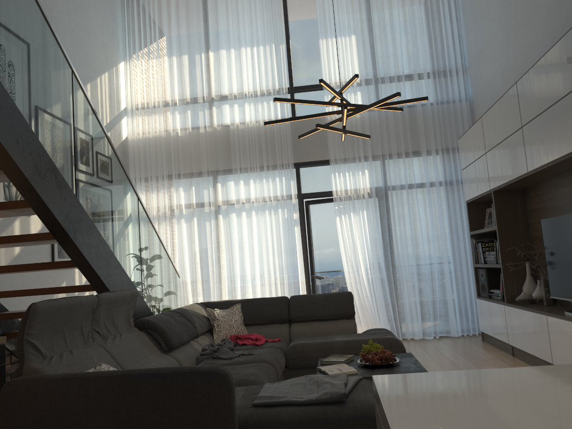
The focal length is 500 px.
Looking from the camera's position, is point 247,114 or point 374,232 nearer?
point 374,232

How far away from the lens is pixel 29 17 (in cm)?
286

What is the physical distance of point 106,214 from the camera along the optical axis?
3.65m

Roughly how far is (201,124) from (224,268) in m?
2.02

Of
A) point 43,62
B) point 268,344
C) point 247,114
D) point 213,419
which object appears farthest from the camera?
point 247,114

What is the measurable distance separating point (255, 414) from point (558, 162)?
9.45ft

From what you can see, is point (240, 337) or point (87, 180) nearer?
point (87, 180)

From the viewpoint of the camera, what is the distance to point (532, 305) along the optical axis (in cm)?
465

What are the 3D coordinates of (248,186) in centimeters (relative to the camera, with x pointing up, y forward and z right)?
(38, 673, -50)

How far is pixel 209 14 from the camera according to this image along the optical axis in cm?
708

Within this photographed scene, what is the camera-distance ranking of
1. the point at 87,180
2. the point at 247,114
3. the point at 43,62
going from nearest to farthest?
the point at 43,62, the point at 87,180, the point at 247,114

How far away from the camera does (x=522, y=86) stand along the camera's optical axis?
13.5 ft

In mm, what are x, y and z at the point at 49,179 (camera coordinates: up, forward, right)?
(204, 2846, -1359)

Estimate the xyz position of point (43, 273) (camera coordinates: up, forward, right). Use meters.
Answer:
(-0.57, 4.78, -2.34)

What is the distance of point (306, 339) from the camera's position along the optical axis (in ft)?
14.4

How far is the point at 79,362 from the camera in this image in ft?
8.58

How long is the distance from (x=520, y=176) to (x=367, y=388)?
2.74m

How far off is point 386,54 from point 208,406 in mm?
5752

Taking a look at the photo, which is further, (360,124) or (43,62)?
(360,124)

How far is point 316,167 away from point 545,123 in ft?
11.7

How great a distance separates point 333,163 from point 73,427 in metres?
5.00

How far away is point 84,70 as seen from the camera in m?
5.98

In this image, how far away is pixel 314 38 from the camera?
7.17 metres
